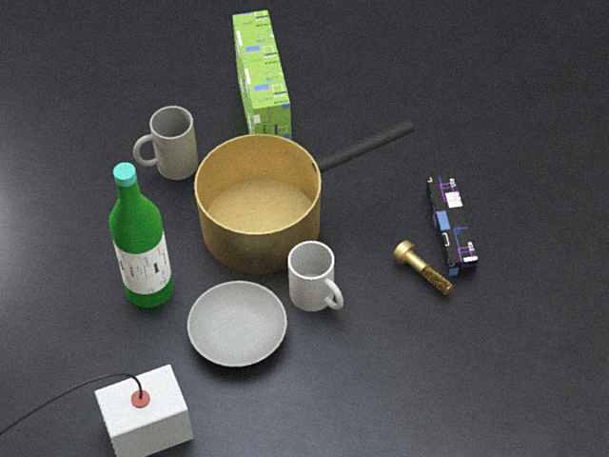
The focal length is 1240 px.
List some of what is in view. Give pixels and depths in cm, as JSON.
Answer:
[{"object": "bottle", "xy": [139, 243], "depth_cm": 181.4}, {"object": "mug", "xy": [171, 143], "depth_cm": 202.6}]

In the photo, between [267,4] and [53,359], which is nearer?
[53,359]

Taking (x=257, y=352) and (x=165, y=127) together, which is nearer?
(x=257, y=352)

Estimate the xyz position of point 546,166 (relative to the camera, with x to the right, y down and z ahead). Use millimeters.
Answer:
(413, -106, 2109)

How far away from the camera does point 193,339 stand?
6.190 feet

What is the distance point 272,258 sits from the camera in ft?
6.42

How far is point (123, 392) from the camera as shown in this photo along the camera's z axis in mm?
1762

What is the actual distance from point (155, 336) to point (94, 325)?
0.10 metres

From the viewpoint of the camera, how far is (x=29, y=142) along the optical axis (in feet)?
7.08

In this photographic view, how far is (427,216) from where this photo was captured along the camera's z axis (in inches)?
80.77

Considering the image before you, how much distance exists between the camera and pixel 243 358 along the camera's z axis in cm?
189.2

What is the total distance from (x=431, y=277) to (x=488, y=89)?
1.433 feet

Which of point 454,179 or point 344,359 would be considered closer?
point 344,359

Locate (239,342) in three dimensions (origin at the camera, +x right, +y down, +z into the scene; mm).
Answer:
(-101, 176, 1913)

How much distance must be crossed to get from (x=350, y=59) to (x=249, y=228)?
419mm

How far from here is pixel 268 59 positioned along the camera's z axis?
203.7 centimetres

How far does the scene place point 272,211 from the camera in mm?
2058

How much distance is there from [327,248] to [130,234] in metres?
0.31
